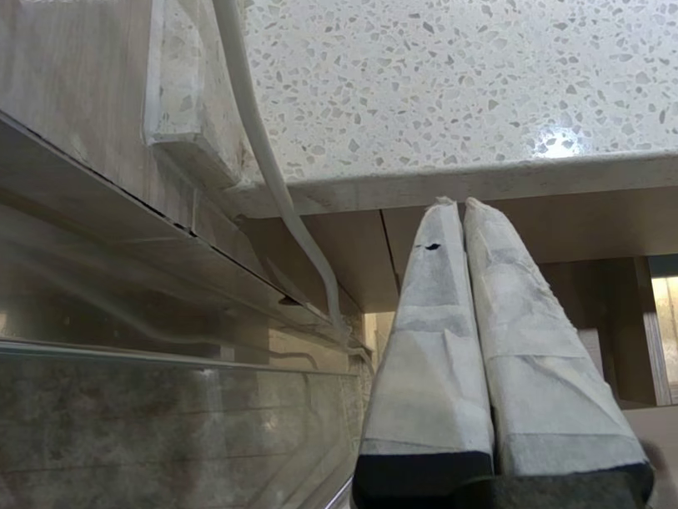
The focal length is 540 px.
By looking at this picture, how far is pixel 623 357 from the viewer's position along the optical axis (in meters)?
0.569

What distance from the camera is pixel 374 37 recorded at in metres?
0.174

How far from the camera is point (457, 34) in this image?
0.556 feet

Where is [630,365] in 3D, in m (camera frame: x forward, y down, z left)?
(0.554, 0.124, -0.317)

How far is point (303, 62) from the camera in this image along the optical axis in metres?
0.175

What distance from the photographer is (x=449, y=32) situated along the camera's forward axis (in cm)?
17.0

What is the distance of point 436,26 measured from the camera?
17.0 cm

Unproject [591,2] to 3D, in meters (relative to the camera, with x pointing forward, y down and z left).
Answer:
(0.165, -0.083, -0.082)

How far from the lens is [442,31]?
0.170 metres

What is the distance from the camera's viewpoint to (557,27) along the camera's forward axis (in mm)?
166

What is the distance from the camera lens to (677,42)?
16.3 centimetres

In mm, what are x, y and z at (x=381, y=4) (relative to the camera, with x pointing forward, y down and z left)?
(173, -81, -13)
